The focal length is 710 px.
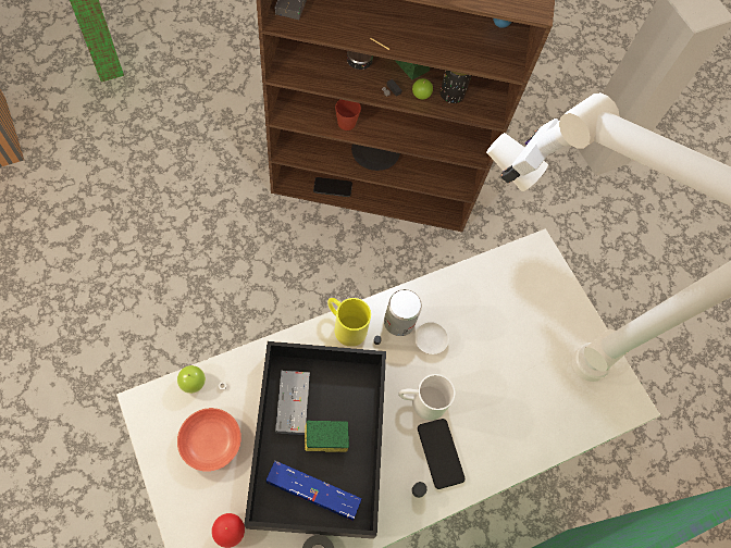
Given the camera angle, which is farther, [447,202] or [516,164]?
[447,202]

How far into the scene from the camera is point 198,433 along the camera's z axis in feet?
4.941

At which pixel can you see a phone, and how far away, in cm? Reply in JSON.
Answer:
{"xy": [441, 453], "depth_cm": 152.7}

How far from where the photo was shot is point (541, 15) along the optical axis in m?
1.843

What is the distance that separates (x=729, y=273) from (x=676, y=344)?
5.712 ft

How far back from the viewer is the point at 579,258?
284.2 cm

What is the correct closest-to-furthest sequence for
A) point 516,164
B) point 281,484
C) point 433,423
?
point 516,164 → point 281,484 → point 433,423

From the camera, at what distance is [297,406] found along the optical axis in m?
1.527

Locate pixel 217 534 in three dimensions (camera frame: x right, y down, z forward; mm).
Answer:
(-291, 510, 1378)

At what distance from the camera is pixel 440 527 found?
2.365m

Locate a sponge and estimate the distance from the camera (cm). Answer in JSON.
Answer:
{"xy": [326, 436], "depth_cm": 148.0}

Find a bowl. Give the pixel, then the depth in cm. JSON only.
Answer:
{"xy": [431, 337], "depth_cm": 164.2}

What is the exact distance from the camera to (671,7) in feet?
7.574

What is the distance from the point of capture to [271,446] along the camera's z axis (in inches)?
59.39

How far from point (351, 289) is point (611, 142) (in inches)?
65.23

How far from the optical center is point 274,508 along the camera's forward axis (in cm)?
145.6

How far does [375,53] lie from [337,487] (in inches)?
48.01

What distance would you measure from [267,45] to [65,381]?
1.350 meters

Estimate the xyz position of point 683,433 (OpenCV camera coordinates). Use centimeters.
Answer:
(114.8, 57.5, 257.3)

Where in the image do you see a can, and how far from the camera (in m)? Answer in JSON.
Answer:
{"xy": [403, 312], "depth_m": 1.548}

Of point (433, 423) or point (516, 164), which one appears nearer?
point (516, 164)
